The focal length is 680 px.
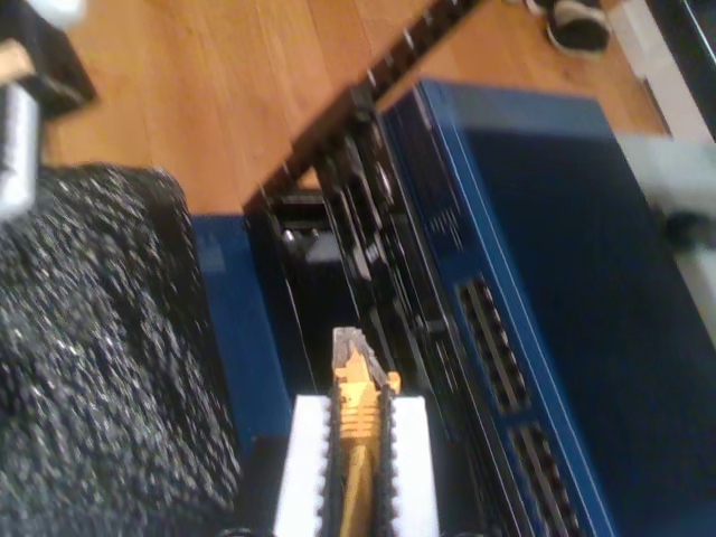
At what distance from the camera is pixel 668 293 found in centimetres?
52.9

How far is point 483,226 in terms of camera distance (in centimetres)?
43.5

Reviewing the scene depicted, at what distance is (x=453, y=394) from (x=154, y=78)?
58.80 inches

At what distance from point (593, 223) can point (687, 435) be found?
161mm

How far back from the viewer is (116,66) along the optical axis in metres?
1.66

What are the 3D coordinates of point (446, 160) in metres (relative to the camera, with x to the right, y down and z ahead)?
(0.052, -0.069, 0.444)

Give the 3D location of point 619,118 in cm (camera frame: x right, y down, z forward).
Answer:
(108.5, -63.5, 294.8)

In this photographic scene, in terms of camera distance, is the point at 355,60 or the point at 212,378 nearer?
the point at 212,378

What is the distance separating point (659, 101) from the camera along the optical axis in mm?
3147

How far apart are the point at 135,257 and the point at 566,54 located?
2.72 meters

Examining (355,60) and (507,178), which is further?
(355,60)

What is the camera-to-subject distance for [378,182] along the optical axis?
0.49 metres

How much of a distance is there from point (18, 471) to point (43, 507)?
0.03 m

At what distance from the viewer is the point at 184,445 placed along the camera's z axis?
21.4 centimetres

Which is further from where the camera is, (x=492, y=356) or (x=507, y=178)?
(x=507, y=178)

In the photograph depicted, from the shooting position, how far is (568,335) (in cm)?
44.1

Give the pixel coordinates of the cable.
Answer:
[358, 442]

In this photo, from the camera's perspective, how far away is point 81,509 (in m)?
0.45
